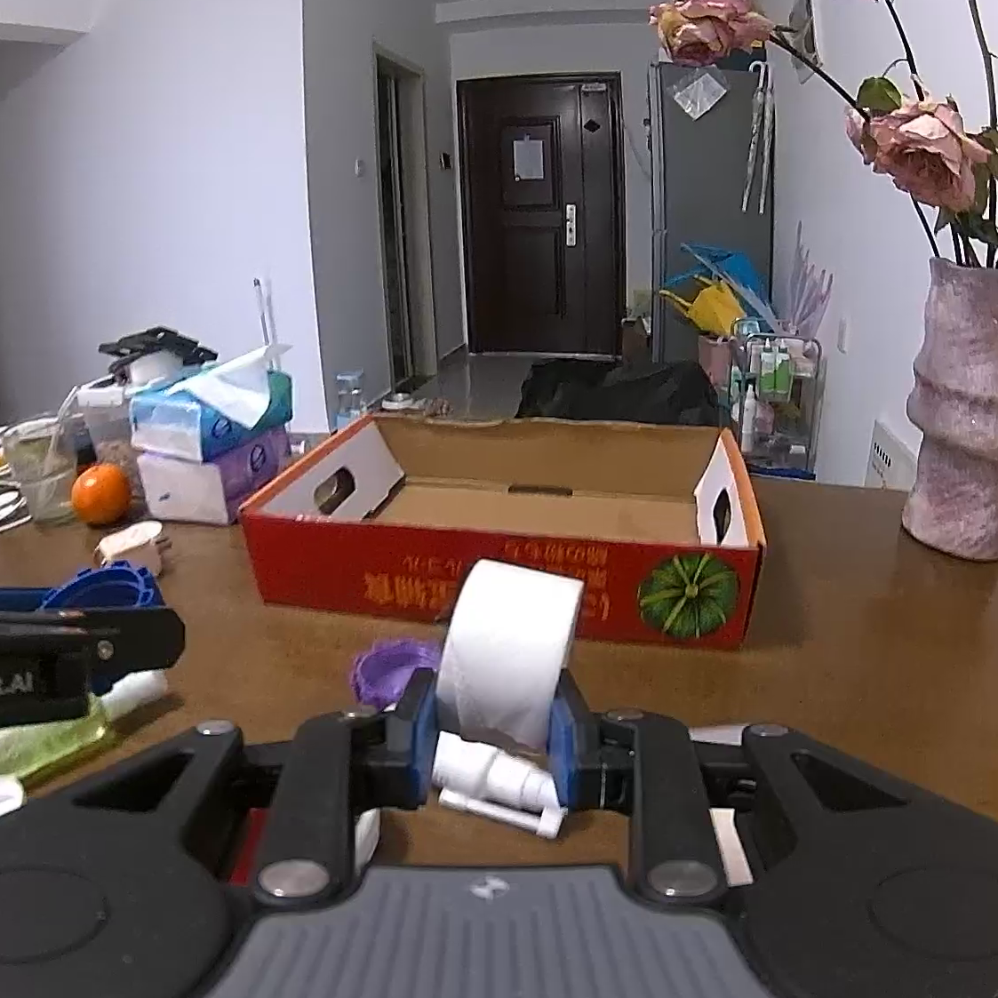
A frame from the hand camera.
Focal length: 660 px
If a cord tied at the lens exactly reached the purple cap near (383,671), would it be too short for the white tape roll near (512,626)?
no
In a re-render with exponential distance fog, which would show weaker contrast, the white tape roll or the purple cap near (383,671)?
the purple cap
